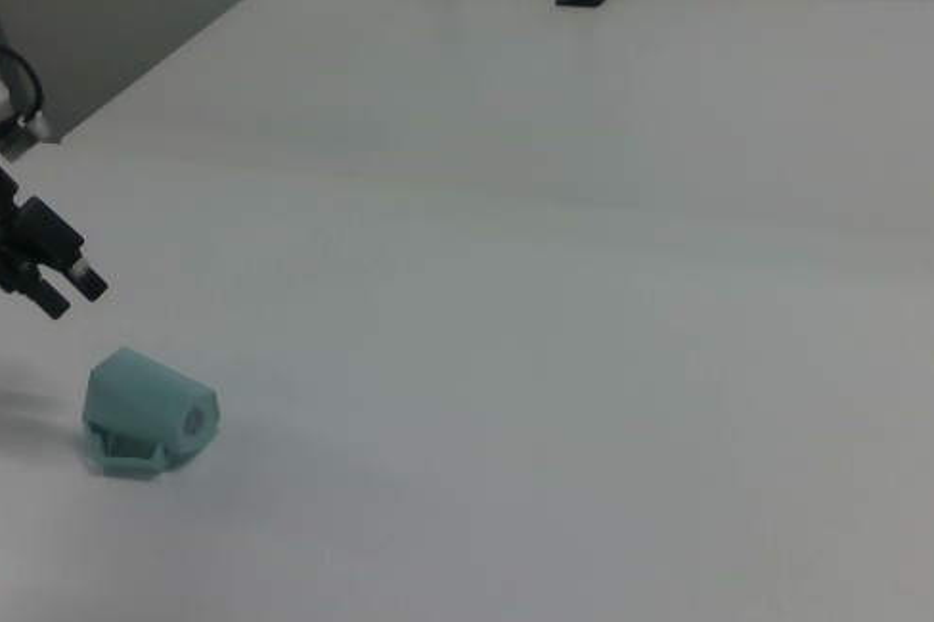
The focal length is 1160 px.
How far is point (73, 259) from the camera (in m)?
1.032
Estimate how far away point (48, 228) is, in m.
1.010
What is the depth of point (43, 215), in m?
1.011
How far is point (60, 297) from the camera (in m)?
1.121
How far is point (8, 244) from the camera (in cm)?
103.4
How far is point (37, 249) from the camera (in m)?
1.031
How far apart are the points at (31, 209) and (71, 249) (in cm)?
4.8
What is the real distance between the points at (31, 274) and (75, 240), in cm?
11.8
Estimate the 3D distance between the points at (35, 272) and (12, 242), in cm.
8.1
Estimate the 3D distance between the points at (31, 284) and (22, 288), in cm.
1.0
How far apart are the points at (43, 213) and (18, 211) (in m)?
0.021
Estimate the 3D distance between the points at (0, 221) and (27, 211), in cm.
3.6
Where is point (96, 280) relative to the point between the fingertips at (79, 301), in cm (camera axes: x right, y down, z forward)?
2.8, -2.1, -4.5
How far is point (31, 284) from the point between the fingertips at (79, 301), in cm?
5.8
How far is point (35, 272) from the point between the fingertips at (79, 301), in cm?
6.1
